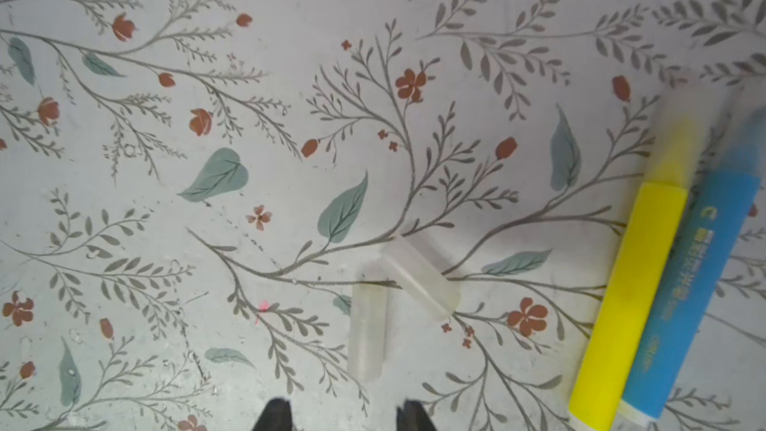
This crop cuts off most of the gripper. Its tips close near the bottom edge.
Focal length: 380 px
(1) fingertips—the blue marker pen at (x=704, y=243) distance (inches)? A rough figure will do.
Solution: The blue marker pen at (x=704, y=243) is 6 inches away.
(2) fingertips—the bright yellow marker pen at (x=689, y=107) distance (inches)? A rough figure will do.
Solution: The bright yellow marker pen at (x=689, y=107) is 7 inches away.
